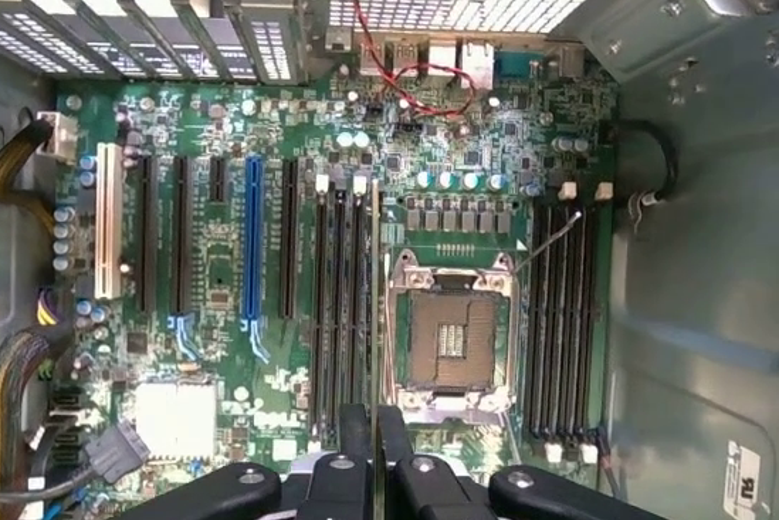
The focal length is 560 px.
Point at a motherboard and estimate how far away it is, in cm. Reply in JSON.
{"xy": [278, 255], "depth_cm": 32.0}
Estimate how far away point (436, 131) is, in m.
0.317
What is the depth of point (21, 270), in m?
0.298
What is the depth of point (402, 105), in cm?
30.5
